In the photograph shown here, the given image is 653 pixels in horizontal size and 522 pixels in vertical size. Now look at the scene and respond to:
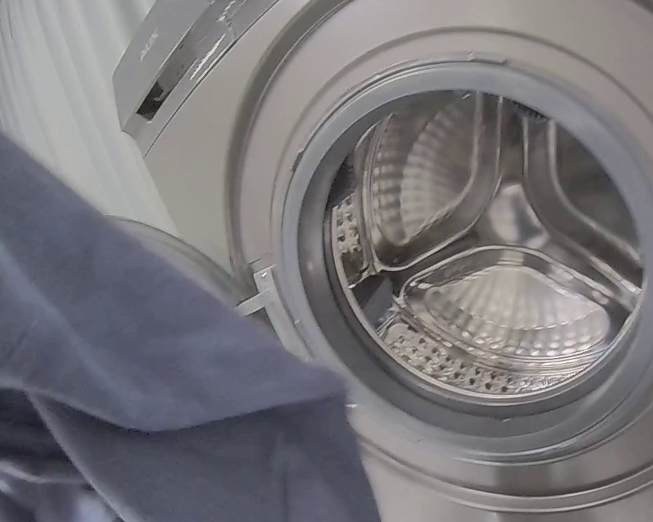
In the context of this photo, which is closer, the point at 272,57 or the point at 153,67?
the point at 272,57

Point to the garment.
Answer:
(106, 398)

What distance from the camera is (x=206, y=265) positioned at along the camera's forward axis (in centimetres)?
37.2

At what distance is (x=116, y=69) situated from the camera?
0.428 metres

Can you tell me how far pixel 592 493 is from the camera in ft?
0.723

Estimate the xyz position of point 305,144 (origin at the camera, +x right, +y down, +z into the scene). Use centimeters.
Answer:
(-1.7, -9.4, 30.4)

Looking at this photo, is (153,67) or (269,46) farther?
(153,67)

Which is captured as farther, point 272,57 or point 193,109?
point 193,109

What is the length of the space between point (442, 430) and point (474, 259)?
1.027 ft

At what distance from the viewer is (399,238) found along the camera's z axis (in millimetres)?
630

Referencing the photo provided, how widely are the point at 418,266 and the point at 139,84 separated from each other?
47.5 centimetres

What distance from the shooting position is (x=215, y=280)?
1.222 feet

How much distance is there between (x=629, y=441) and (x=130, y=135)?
595mm

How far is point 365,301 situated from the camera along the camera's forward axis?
54.4 centimetres

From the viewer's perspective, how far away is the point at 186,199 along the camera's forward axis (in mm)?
420

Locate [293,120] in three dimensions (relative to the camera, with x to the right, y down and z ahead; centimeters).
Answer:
(-2.8, -11.7, 31.2)

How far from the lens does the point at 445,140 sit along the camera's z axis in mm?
523

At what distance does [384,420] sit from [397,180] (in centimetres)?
37.9
